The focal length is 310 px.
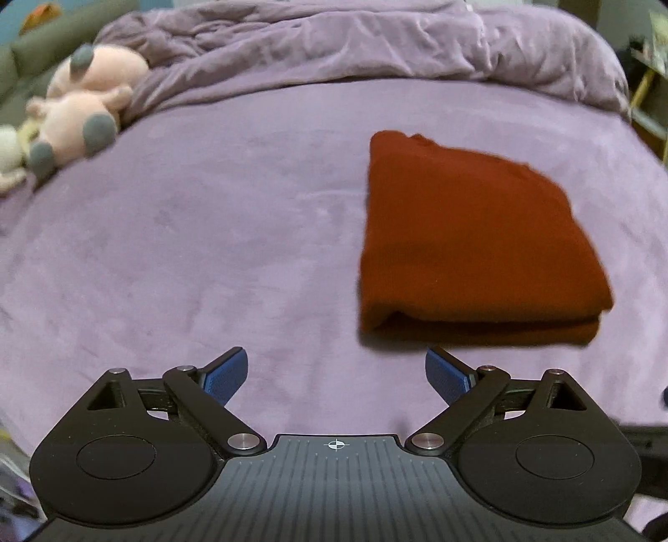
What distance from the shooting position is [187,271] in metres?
0.301

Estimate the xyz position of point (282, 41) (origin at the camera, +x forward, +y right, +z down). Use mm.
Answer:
(566, -123, -544)

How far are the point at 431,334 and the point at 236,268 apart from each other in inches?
7.56

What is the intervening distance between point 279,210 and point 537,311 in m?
0.279

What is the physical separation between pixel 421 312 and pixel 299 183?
24.1cm

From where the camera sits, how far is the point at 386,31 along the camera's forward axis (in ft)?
1.775

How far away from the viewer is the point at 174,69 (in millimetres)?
598

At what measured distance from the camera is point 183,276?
297 millimetres

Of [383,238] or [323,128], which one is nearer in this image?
[383,238]

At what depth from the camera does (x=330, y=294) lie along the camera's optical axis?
10.57 inches

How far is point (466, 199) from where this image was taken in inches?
9.85

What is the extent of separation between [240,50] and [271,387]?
0.732 metres

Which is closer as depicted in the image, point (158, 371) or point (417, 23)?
point (158, 371)

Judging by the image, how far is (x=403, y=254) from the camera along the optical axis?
22.4 centimetres

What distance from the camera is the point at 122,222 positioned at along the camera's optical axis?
1.217 ft

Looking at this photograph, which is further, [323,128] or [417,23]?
[417,23]

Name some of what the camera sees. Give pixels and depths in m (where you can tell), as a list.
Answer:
- rust-red knit garment (472, 242): 0.224 m
- pink plush toy (84, 113)
- bunched purple duvet (355, 46): 0.553 m

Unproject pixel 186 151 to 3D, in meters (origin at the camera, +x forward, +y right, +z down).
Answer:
(0.468, -0.257, -0.214)
